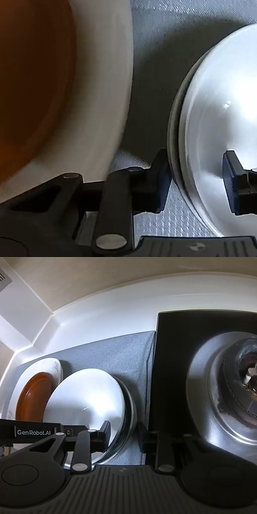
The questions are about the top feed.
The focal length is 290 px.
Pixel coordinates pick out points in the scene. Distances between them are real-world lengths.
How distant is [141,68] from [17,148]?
0.09 meters

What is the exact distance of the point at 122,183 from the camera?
0.321 feet

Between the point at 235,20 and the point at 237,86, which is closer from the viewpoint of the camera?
the point at 237,86

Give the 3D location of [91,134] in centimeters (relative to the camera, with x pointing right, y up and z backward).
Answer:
(-1.9, -0.4, -15.3)

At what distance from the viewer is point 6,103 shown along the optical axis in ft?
0.55

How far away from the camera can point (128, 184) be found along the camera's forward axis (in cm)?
9.9

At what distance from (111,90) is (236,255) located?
0.11 metres

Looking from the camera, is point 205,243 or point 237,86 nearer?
point 205,243

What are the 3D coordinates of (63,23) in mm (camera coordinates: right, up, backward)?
(-40, 59, -163)

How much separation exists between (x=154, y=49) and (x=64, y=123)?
0.243ft

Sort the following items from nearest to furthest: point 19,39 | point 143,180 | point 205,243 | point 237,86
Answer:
1. point 205,243
2. point 143,180
3. point 237,86
4. point 19,39

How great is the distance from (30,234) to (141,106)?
0.12 metres

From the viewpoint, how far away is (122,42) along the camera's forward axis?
0.493 ft

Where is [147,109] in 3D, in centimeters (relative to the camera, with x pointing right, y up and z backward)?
(1.1, 1.2, -18.0)

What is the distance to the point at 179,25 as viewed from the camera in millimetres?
186

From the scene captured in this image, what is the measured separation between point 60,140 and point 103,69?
45 millimetres

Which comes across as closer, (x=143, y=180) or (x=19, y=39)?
(x=143, y=180)

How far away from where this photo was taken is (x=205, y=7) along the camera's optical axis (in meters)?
0.19

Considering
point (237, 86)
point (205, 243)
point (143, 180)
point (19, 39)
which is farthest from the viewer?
point (19, 39)

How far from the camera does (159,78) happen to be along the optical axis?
0.597 feet

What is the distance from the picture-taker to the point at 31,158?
0.16m

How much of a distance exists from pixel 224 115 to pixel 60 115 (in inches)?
3.56

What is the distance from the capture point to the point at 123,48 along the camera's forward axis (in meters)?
0.15
